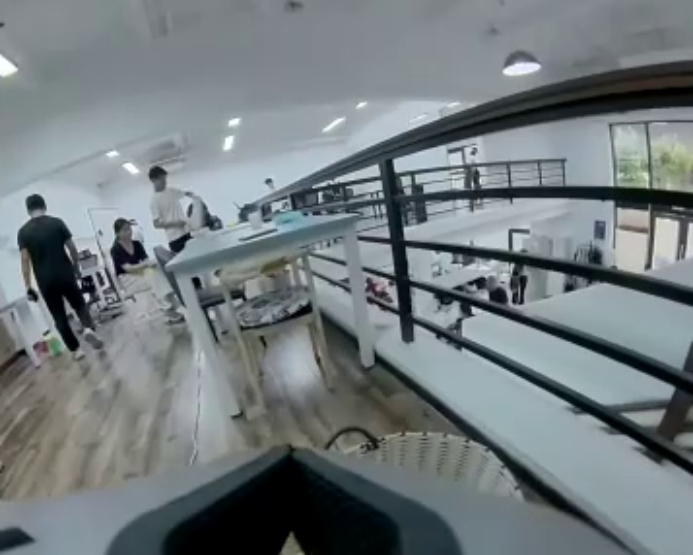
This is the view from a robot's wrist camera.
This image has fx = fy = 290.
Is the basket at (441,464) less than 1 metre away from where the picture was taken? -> Yes
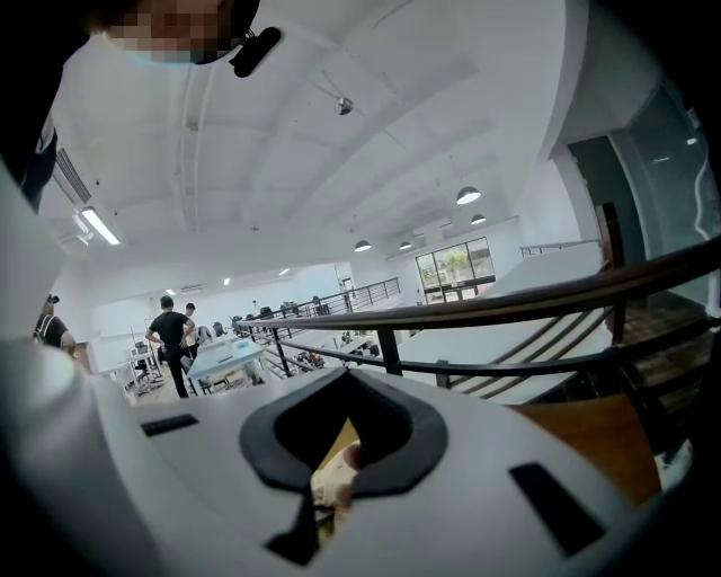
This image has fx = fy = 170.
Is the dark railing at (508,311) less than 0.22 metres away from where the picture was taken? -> No
